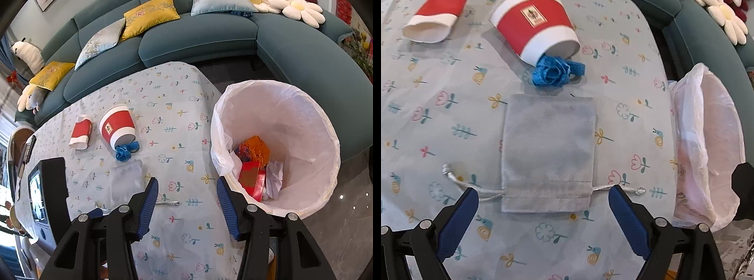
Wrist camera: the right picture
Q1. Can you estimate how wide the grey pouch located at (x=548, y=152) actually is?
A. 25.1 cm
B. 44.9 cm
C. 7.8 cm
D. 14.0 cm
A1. C

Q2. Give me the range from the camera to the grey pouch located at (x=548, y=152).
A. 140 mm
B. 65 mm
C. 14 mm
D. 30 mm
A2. A

